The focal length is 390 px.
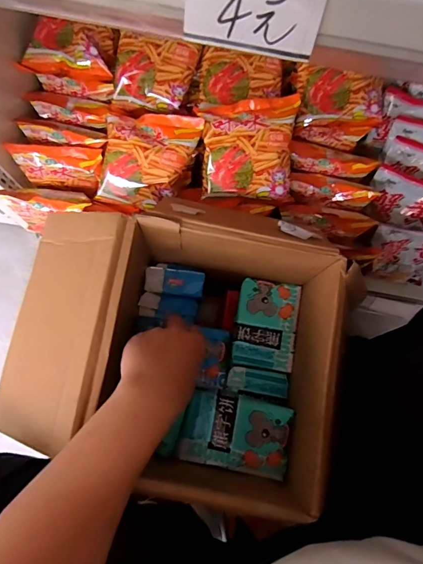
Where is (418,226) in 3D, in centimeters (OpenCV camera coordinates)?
(33.2, -8.8, 62.9)

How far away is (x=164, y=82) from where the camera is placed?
54.2 centimetres

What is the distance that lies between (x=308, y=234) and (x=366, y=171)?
0.20 metres

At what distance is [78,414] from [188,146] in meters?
0.36

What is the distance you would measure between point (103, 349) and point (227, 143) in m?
0.32

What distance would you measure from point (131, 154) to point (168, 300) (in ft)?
0.69

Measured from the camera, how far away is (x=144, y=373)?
360 millimetres

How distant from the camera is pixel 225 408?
49.6 centimetres

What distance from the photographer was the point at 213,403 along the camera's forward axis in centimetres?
50.0

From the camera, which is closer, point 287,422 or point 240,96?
point 287,422

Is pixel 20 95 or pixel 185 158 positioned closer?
pixel 185 158

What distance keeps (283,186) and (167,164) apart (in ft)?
0.54

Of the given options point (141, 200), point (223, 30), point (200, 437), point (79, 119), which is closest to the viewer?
point (223, 30)

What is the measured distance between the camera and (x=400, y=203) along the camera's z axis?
0.62 metres

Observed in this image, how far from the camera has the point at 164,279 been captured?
1.884 feet

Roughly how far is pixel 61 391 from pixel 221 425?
0.672ft

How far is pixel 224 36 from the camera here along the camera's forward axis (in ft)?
0.74

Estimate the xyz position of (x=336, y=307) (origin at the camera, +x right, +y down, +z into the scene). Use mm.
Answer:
(135, 27, 423)

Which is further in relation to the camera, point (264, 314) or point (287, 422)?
point (264, 314)

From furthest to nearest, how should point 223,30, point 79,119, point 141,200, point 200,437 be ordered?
point 79,119
point 141,200
point 200,437
point 223,30

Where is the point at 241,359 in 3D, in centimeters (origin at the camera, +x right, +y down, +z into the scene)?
(4.3, 11.0, 55.6)

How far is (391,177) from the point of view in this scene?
597 millimetres

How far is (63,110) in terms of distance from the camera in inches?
23.11
